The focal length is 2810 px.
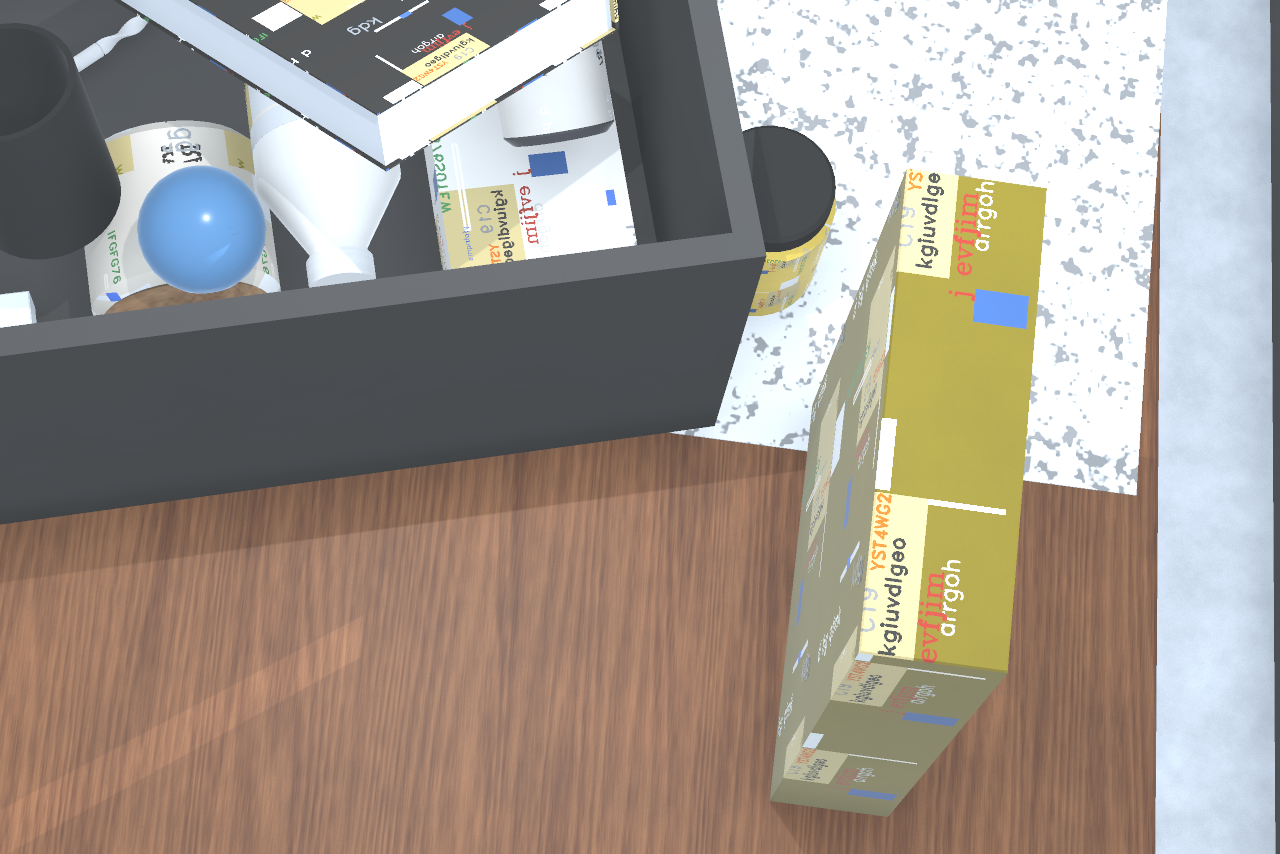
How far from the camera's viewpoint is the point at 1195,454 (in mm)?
2030

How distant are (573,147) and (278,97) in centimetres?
21.0

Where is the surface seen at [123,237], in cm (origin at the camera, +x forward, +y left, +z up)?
(128.2, 23.5, 8.6)

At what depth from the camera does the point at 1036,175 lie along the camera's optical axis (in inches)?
55.80

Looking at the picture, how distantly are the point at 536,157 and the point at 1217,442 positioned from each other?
845mm

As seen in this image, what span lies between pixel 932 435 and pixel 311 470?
0.37 metres

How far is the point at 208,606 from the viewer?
4.322ft

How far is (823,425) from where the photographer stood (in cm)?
129.7

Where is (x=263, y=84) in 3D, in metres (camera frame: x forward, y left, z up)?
(1.179, 0.158, 0.143)

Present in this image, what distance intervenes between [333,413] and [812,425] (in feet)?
0.79

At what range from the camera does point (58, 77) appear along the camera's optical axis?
4.106ft

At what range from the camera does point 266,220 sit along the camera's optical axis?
1.31m

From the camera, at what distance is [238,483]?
1.32 m

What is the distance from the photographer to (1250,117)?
2.12 metres

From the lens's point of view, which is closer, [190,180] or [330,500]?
[190,180]

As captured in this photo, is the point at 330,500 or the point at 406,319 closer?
the point at 406,319

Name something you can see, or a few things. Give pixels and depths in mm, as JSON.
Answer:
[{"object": "box", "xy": [912, 497], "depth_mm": 1056}]

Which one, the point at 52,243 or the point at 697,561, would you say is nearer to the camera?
the point at 52,243
